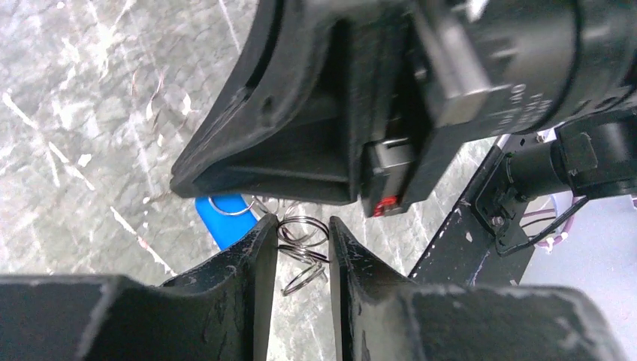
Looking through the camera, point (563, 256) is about 43.7cm away.
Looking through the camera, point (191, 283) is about 7.3cm away.
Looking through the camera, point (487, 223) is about 37.8cm away.
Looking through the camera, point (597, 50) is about 8.0cm away.
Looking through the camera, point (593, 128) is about 31.5cm away.
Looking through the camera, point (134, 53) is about 25.5cm away.
